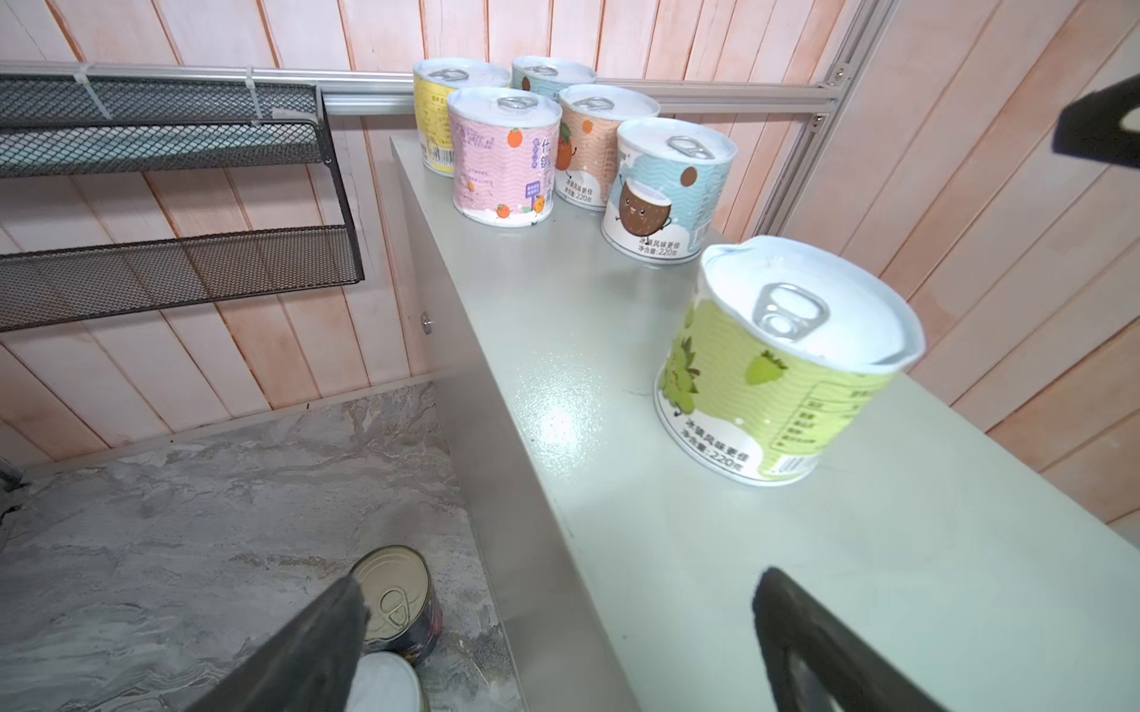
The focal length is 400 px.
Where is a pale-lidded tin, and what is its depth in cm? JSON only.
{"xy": [797, 337], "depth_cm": 12.6}
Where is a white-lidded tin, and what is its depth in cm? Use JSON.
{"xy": [674, 167], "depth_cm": 23.0}
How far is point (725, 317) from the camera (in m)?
0.132
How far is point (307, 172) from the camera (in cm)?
44.5
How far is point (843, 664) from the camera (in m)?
0.066
